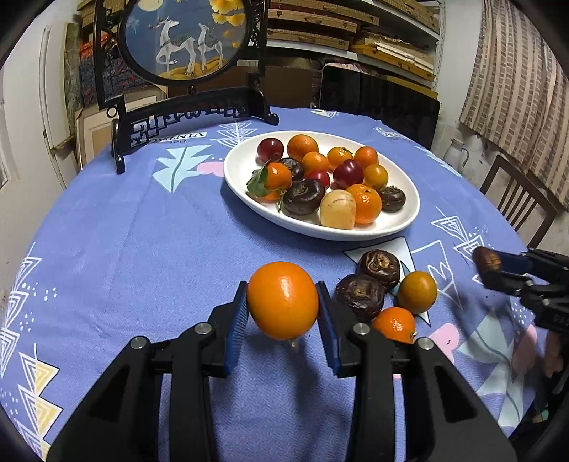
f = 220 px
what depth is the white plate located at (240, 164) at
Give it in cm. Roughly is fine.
The camera is 27 cm from the white plate located at (240, 164).

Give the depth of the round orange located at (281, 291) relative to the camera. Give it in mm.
99 mm, roughly.

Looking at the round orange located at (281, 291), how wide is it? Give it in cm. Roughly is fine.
It measures about 4 cm.

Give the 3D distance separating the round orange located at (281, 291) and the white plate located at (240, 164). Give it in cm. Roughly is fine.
Close to 22 cm.

